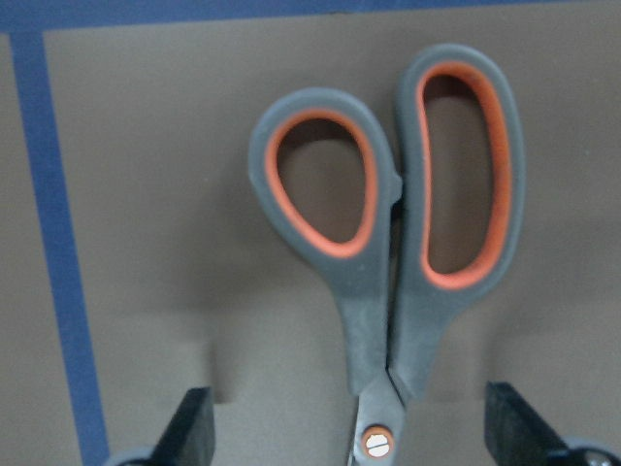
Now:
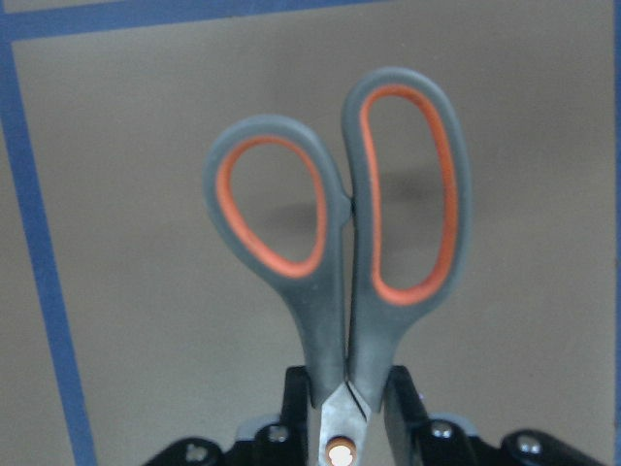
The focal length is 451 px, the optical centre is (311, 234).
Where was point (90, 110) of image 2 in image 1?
[142, 126]
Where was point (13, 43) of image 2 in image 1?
[44, 32]
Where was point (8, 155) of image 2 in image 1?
[31, 180]
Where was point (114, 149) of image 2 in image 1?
[170, 178]
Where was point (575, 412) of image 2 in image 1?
out of view
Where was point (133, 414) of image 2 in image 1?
out of view
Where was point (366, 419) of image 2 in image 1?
moved
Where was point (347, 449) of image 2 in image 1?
moved
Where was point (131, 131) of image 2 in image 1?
[194, 156]
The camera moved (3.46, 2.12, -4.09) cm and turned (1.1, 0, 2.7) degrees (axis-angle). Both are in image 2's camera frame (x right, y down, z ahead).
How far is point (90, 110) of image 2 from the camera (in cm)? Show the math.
In image 1: (142, 126)
Lens distortion: small
With the camera's turn undone = (142, 126) rotated by (-1.1, 0, -2.7) degrees = (138, 143)
Parallax in x = 138 − 90 = 48 px
Pixels from centre = 138 − 311 = -173 px
Depth = (focal length × move right − pixels from centre × move ahead) / parallax = (451 × 3.46 − (-173) × (-4.09)) / 48 = (1560.46 − 707.57) / 48 = 852.89 / 48 = 17.8 cm
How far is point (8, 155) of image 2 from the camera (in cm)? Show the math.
In image 1: (31, 180)
Lens distortion: small
With the camera's turn undone = (31, 180) rotated by (-1.1, 0, -2.7) degrees = (29, 202)
Parallax in y = 202 − 155 = 47 px
Pixels from centre = 202 − 234 = -32 px
Depth = (focal length × move down − pixels from centre × move ahead) / parallax = (451 × 2.12 − (-32) × (-4.09)) / 47 = (956.12 − 130.88) / 47 = 825.24 / 47 = 17.6 cm
